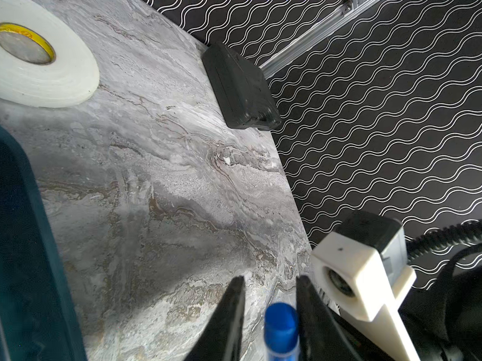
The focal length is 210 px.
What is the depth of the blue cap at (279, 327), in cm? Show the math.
Actual size ≈ 1.2 cm
Opposite edges: (264, 327), (297, 328)
Size in pixels = √((297 − 264)² + (328 − 327)²) = 33 px
Depth = focal length × actual size / size in pixels = 210 × 1.2 / 33 = 7.6 cm
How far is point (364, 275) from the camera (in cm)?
10.0
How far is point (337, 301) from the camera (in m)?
0.12
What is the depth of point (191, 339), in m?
0.26
